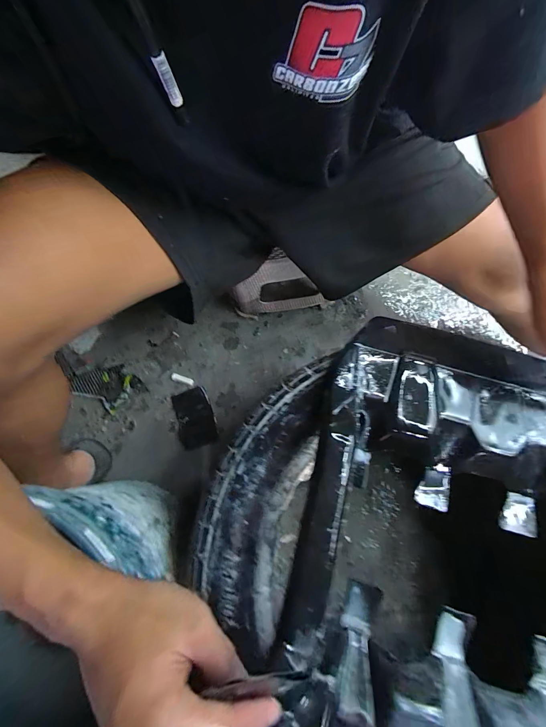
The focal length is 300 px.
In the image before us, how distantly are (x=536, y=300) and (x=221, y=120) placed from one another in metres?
0.37

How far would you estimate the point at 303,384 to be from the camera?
0.39m

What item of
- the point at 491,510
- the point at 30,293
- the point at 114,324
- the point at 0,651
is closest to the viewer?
the point at 30,293

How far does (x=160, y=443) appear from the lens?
1.897 feet

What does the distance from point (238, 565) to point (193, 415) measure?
0.31m

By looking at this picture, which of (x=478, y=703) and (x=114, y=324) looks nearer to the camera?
(x=478, y=703)

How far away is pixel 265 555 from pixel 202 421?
0.29m

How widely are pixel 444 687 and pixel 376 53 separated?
0.54 meters

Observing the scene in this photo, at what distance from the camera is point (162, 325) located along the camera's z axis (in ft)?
2.11

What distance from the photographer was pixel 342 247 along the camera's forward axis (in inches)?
18.09

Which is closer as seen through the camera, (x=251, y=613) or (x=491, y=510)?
(x=251, y=613)

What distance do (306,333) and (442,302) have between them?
31.2cm

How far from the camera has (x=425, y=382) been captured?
1.204 feet

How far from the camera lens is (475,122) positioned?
248mm

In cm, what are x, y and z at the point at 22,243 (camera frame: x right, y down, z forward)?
(-21.7, -10.4, 25.7)

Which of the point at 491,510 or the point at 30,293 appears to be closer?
the point at 30,293

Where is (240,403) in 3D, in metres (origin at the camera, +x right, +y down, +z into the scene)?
(-0.066, 0.081, 0.603)

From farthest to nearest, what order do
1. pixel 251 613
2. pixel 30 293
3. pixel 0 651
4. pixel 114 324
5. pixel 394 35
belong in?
pixel 114 324 → pixel 0 651 → pixel 251 613 → pixel 30 293 → pixel 394 35

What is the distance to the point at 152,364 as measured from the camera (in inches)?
24.50

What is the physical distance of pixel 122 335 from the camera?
63.2cm

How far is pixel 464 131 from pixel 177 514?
1.990ft

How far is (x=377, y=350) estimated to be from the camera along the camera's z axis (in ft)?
1.25

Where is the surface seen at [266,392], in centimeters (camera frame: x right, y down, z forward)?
(-1.3, 6.0, 61.1)
